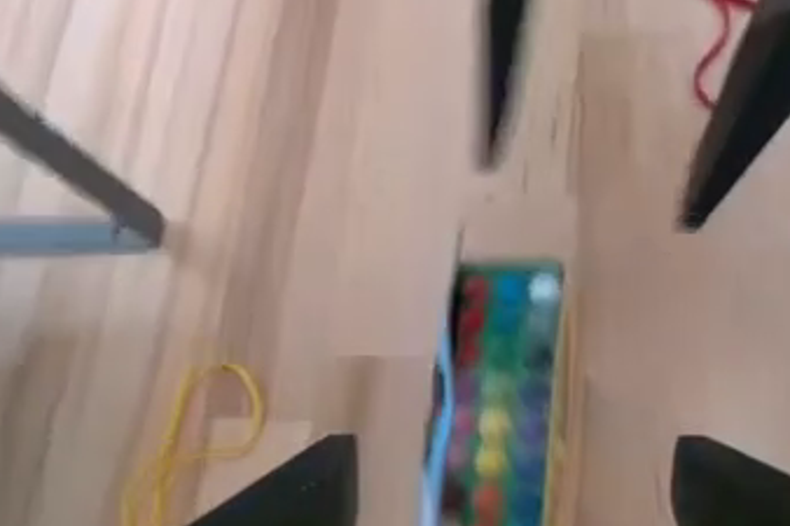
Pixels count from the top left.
Looking down the gripper's axis, the fingertips are behind the crayon box at column 494, row 421 by 5.4 cm.
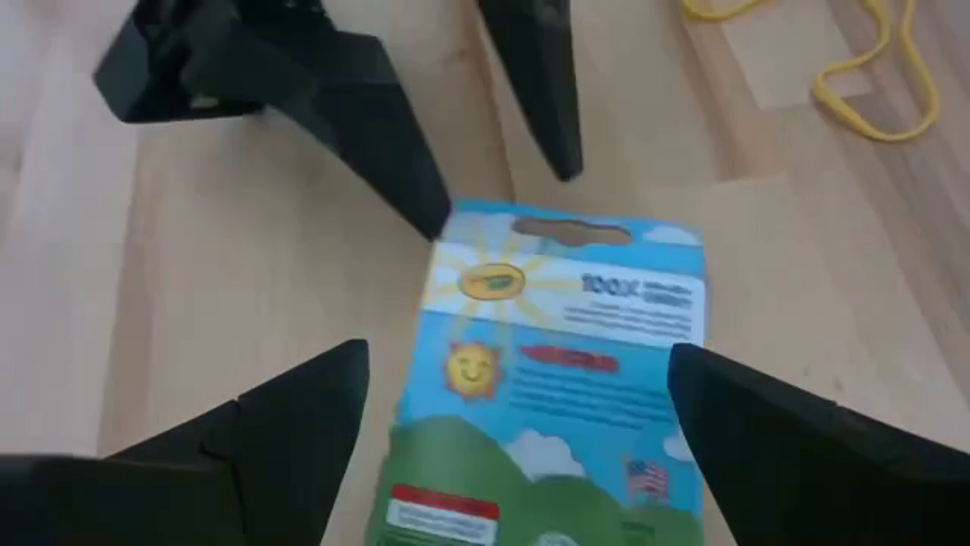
Looking down the gripper's axis, the fingertips are behind the box at column 553, row 385 by 0.8 cm.
